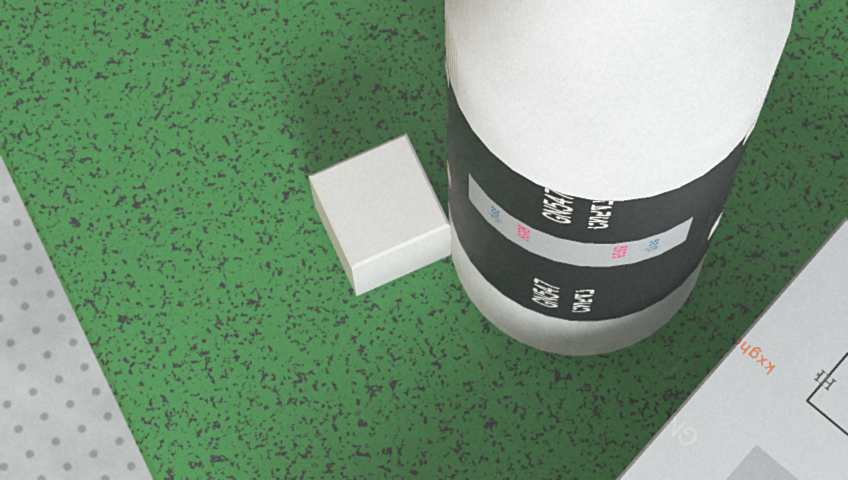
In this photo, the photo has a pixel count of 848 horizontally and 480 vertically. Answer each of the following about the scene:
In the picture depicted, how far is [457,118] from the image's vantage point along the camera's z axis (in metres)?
0.529

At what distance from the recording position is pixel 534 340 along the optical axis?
0.648m

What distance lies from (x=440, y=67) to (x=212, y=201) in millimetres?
80

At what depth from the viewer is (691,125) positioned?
0.475 m

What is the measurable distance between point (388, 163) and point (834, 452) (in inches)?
6.01

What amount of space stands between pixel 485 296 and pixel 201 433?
9.2 cm

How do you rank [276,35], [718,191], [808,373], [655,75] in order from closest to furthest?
[655,75]
[718,191]
[808,373]
[276,35]

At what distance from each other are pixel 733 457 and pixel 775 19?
143 millimetres

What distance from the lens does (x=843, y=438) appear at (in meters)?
0.576

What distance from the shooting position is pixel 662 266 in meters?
0.579

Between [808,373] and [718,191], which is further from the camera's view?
[808,373]

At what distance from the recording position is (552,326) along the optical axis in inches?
24.68

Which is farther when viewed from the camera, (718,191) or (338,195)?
(338,195)

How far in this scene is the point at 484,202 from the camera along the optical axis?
0.556 metres

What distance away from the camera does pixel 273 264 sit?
2.180ft

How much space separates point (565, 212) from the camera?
0.524 m

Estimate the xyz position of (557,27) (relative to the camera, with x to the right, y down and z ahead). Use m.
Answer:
(0.027, -0.043, 0.455)

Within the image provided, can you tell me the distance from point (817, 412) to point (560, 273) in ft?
0.248

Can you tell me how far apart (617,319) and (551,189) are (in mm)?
114

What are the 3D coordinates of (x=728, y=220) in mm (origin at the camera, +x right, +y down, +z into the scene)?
(90, -6, 666)

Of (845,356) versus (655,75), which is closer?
(655,75)

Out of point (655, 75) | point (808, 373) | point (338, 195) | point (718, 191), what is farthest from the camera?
point (338, 195)

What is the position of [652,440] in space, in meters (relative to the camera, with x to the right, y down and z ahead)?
(0.059, 0.051, 0.577)
